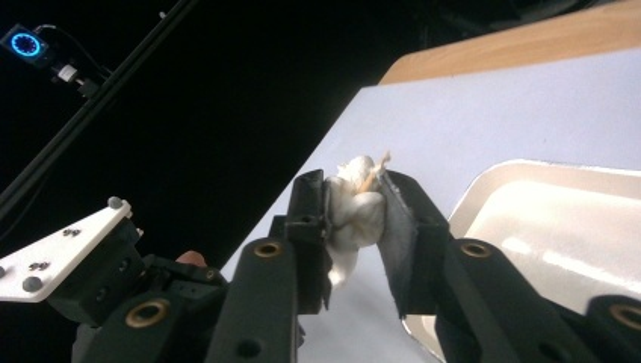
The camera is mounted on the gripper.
**Question:** If you measured from the camera, how much farther would the spot at pixel (201, 31) be than the spot at pixel (600, 251)? Round it. Answer in a sentence.
**Answer:** The extra depth of the spot at pixel (201, 31) over the spot at pixel (600, 251) is 0.80 m.

**Question:** State how much farther from the camera the spot at pixel (271, 115) is than the spot at pixel (345, 347). Round it. Answer in a sentence.
**Answer:** Seen from the camera, the spot at pixel (271, 115) lies further off than the spot at pixel (345, 347) by about 0.85 m.

**Question:** In terms of distance to the camera, which is greater: the spot at pixel (368, 183) or the spot at pixel (475, 17)? Answer in a sentence.
**Answer:** Between the spot at pixel (475, 17) and the spot at pixel (368, 183), the one that lies farther from the camera is the spot at pixel (475, 17).

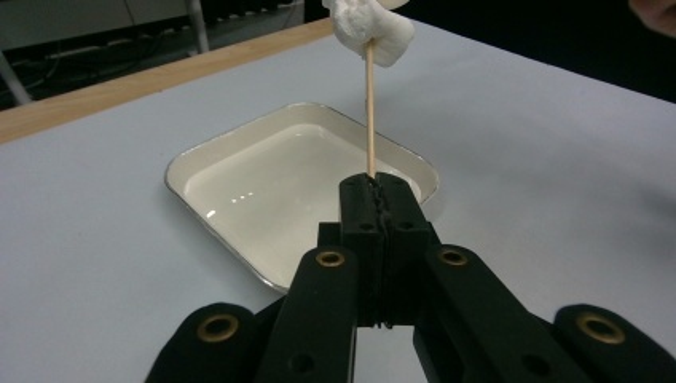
**Question:** If you measured from the camera, how much farther would the spot at pixel (91, 101) be than the spot at pixel (311, 197)? Round it. Answer in a sentence.
**Answer:** The extra depth of the spot at pixel (91, 101) over the spot at pixel (311, 197) is 0.11 m.

**Question:** State how much farther from the camera the spot at pixel (141, 149) is than the spot at pixel (26, 339). Round it. Answer in a sentence.
**Answer:** Seen from the camera, the spot at pixel (141, 149) lies further off than the spot at pixel (26, 339) by about 0.11 m.

**Question:** In terms of distance to the camera, which is greater: the spot at pixel (490, 189) or the spot at pixel (16, 276)? Answer in a sentence.
**Answer:** Between the spot at pixel (16, 276) and the spot at pixel (490, 189), the one that lies farther from the camera is the spot at pixel (490, 189).

